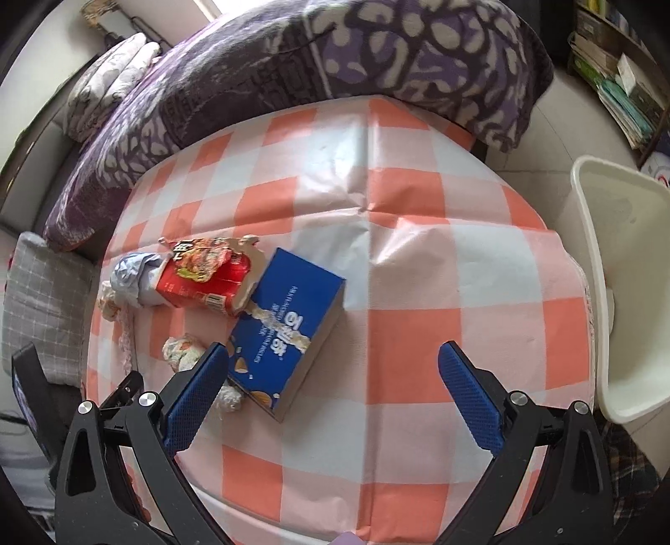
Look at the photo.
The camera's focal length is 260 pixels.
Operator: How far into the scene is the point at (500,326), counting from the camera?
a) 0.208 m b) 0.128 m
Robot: b
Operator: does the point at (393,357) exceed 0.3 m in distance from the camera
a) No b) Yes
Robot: a
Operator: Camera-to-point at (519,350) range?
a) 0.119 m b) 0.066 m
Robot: a
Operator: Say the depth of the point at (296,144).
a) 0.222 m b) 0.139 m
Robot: a
